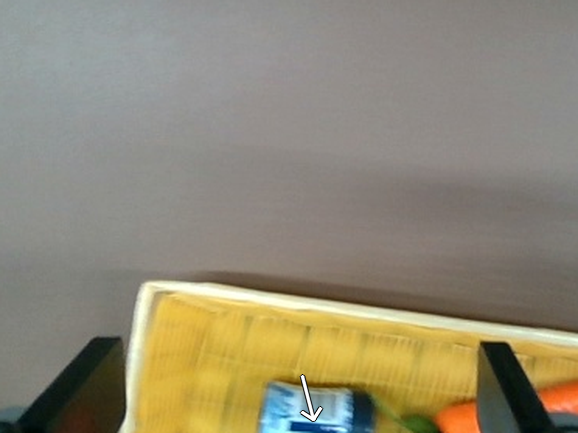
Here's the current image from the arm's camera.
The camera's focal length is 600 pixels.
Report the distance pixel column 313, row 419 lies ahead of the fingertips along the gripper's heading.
22.8 centimetres
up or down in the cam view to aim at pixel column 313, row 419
down
